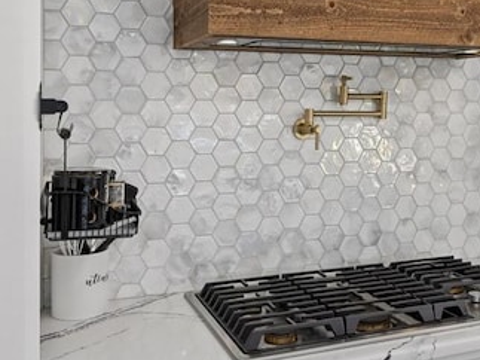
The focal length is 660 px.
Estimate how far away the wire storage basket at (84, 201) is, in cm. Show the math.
Edge pixels: (42, 209), (141, 209)
True size: about 23.4 cm
Size in pixels = 141 - 42 = 99 px
Depth = focal length * true size / size in pixels = 660 * 23.4 / 99 = 156.0 cm
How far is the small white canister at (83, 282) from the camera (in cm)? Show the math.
Edge pixels: (79, 254), (79, 321)
True size: about 17.1 cm
Size in pixels = 321 - 254 = 67 px
Depth = focal length * true size / size in pixels = 660 * 17.1 / 67 = 168.4 cm
